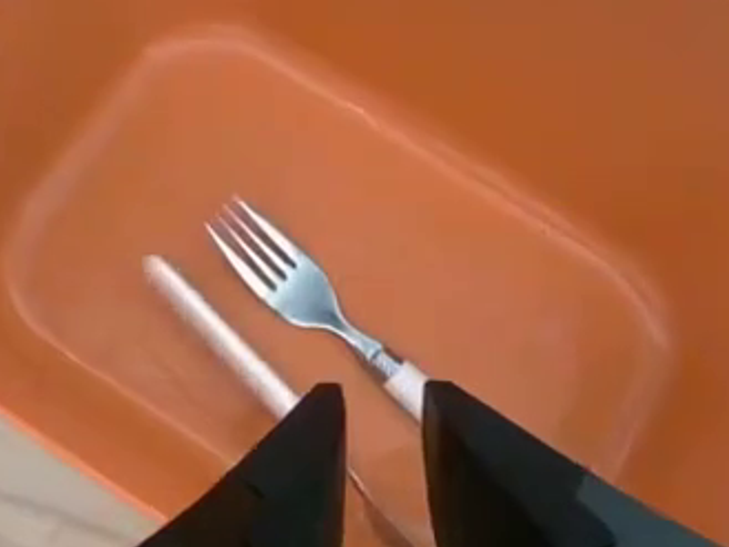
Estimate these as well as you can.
For this image, determine the depth of the point at (83,218). A rough figure will do. 266 millimetres
Judging from the image, how far is the point at (411,377) from the point at (131,85)? A rough figure will do. 157 millimetres
So which is further, the point at (229,262) or the point at (699,499)? The point at (229,262)
Depth reading at the point at (411,377)? A rough figure will do. 264 millimetres
From where this photo was taken, how far away is the point at (7,222)? A rough figure will do. 256 millimetres
Checking: how far is the point at (699,499) from the point at (229,262)? A rough figure will do. 177 millimetres
The point at (552,140) is how far from the camera? A rough figure will do. 257 millimetres
Where along the depth axis is the point at (131,85), counting from the camera? A rough figure will do. 279 millimetres
